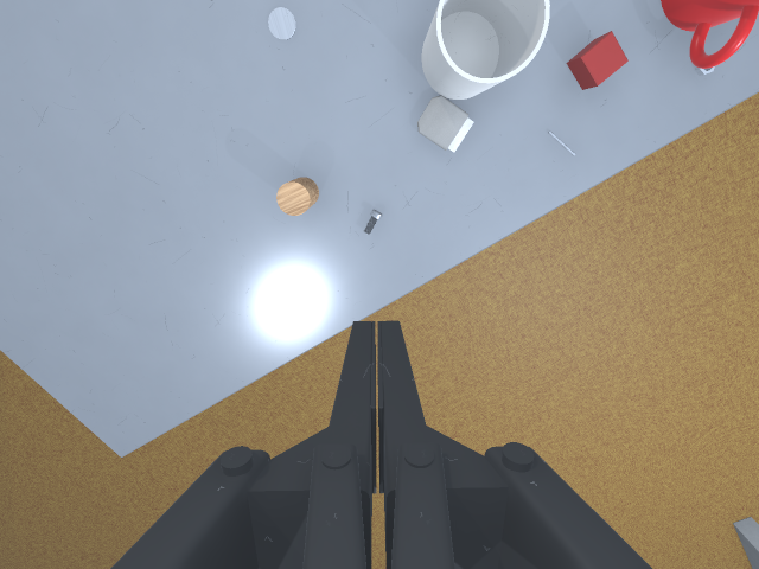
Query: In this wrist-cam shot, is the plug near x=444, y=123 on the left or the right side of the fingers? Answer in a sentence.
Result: In this image, the plug near x=444, y=123 sits on the gripper's right.
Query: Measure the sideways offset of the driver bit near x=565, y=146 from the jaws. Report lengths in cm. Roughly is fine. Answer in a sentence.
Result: Seen from the wrist camera, the driver bit near x=565, y=146 is offset from the fingertips by 19 cm right.
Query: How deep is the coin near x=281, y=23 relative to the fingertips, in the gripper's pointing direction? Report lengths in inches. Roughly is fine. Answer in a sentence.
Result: The remaining forward travel before the fingers are even with the coin near x=281, y=23 is 12 in.
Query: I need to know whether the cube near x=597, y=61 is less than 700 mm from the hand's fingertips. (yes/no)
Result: yes
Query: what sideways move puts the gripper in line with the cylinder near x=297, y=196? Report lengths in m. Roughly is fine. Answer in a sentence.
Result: The left/right displacement of the cylinder near x=297, y=196 relative to the tool tip is 0.07 m left.
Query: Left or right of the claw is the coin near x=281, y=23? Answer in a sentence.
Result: Relative to the end effector, the coin near x=281, y=23 falls on the left.
